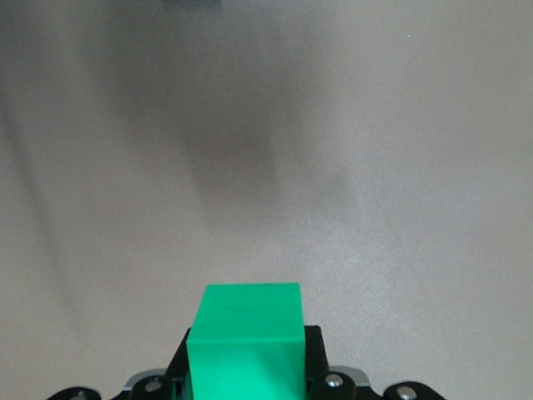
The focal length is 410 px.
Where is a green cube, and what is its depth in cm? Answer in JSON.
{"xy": [246, 336], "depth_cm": 12.0}
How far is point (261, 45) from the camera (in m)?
0.250
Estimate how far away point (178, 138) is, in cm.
26.2
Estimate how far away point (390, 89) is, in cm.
25.2
